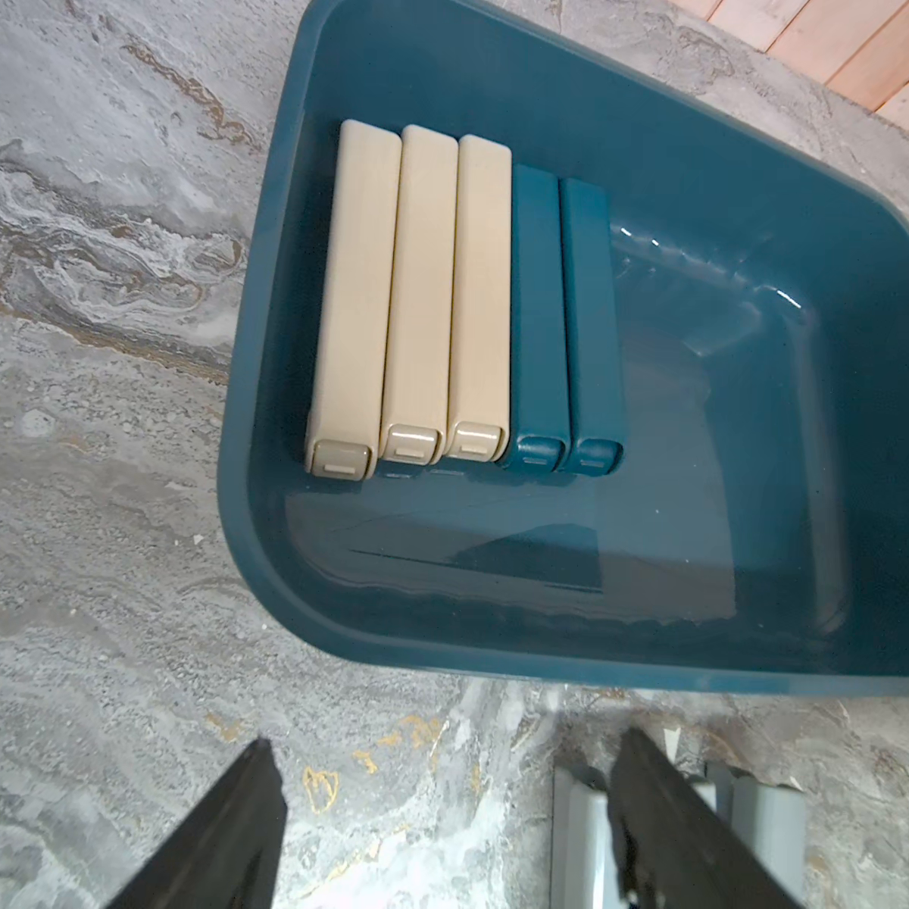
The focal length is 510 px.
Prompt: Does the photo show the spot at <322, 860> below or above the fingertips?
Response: below

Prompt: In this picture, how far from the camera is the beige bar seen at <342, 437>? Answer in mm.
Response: around 191 millimeters

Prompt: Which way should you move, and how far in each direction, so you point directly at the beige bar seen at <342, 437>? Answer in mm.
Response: left 40 millimeters; up 9 millimeters

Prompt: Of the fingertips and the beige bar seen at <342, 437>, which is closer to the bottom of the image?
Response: the fingertips

